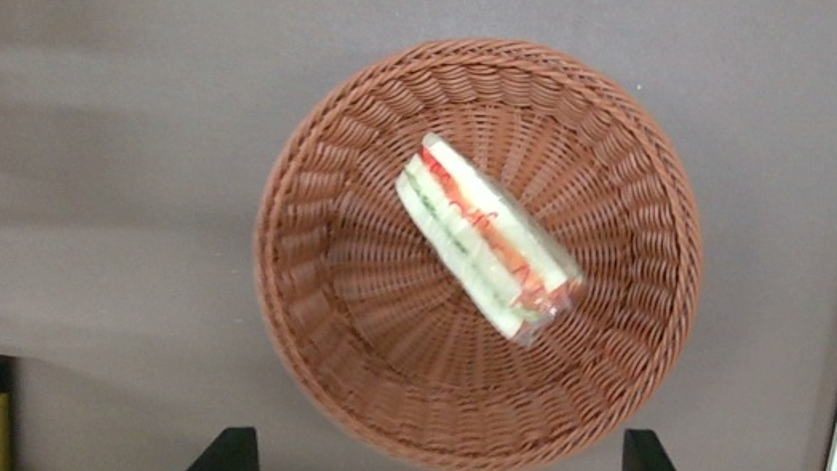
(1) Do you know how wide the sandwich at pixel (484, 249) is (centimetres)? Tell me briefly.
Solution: The width of the sandwich at pixel (484, 249) is 5.5 centimetres.
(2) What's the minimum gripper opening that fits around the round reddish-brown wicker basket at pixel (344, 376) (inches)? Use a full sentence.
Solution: The round reddish-brown wicker basket at pixel (344, 376) measures 11.5 inches across.
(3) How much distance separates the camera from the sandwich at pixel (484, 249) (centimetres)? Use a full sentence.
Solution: The z-distance from the camera to the sandwich at pixel (484, 249) is 35.0 centimetres.
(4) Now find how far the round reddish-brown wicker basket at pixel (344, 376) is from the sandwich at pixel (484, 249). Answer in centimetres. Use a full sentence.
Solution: From the sandwich at pixel (484, 249) to the round reddish-brown wicker basket at pixel (344, 376) it is 16.6 centimetres.
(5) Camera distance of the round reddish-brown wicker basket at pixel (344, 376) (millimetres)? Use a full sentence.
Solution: Along the camera's viewing axis, the round reddish-brown wicker basket at pixel (344, 376) is 444 millimetres out.
